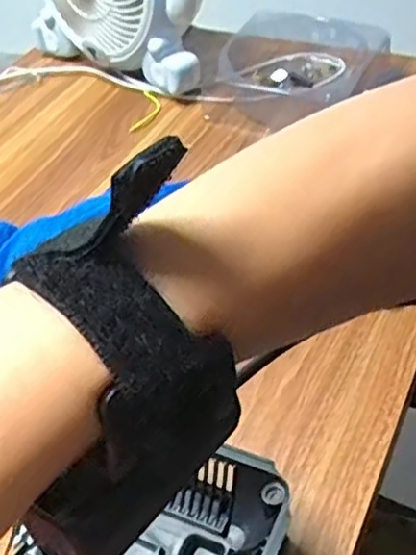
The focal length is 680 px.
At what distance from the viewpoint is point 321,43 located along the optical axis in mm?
800

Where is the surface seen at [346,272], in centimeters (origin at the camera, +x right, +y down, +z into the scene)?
(4.1, -0.1, 19.8)

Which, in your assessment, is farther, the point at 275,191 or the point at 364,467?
the point at 364,467

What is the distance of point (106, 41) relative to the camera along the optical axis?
80.3cm

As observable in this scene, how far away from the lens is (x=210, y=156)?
2.306 feet

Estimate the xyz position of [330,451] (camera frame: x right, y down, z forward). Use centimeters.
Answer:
(7.9, 11.2, 43.7)

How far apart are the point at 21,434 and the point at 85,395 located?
0.049ft

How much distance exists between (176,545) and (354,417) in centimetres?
14.6

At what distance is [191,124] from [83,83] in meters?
0.176

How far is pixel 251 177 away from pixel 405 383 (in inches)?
12.82

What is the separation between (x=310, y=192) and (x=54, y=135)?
23.89 inches

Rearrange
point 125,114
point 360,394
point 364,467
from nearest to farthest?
point 364,467 < point 360,394 < point 125,114

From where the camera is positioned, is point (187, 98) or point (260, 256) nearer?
point (260, 256)

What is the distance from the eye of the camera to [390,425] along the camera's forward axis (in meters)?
0.443

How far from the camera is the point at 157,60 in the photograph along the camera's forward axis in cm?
76.4

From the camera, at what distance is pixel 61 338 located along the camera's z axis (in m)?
0.150

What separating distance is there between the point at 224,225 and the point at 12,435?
0.225 feet

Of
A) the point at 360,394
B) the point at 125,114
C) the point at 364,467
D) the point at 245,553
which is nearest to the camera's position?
the point at 245,553

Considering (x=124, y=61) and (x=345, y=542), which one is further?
(x=124, y=61)

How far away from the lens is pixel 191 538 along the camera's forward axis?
1.289 ft

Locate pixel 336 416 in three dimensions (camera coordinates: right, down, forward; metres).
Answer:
(0.087, 0.094, 0.458)

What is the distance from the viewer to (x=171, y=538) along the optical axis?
15.52 inches

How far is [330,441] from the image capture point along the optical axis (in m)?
0.444
